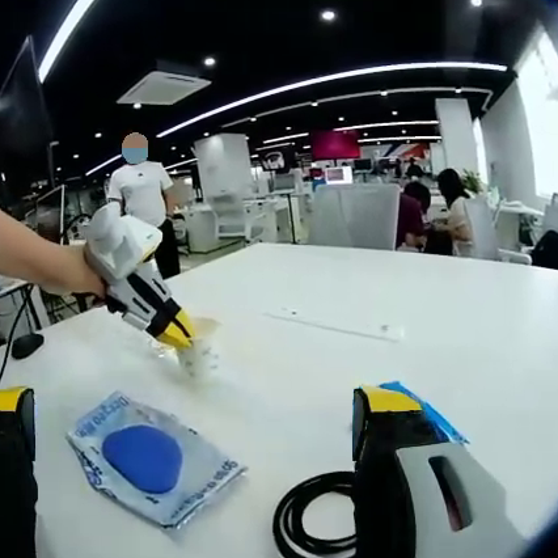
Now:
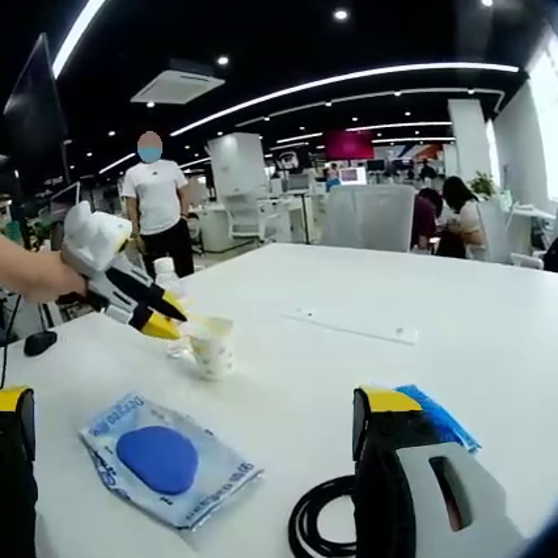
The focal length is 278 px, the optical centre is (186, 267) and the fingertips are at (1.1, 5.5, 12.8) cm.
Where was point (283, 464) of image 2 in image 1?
[268, 461]
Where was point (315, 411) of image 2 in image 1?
[302, 408]
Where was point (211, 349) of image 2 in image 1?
[195, 349]
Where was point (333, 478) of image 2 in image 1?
[318, 475]
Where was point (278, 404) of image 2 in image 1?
[262, 402]
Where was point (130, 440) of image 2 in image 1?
[115, 440]
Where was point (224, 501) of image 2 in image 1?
[208, 499]
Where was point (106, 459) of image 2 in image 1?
[92, 459]
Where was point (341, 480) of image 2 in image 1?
[326, 476]
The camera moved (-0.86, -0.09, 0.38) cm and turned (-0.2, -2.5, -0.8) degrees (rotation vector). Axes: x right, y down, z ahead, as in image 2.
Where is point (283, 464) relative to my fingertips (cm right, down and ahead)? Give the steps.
Match in image 1: (268, 461)
Lens distortion: too large to triangulate
Estimated depth: about 23.2 cm
Right of the camera: about 10.5 cm
Down from the camera: about 21.4 cm
From the fingertips = (right, down, depth) - fingertips = (10.5, 21.4, 23.2) - (1.1, 5.5, 12.8) = (9.4, 15.9, 10.4) cm
Between the fingers? no
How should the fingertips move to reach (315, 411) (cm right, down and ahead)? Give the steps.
Match in image 1: (302, 408)
Lens distortion: too large to triangulate
Estimated depth: about 29.5 cm
Right of the camera: about 16.6 cm
Down from the camera: about 18.6 cm
From the fingertips = (right, down, depth) - fingertips = (16.6, 18.6, 29.5) - (1.1, 5.5, 12.8) = (15.5, 13.1, 16.7) cm
Between the fingers? no
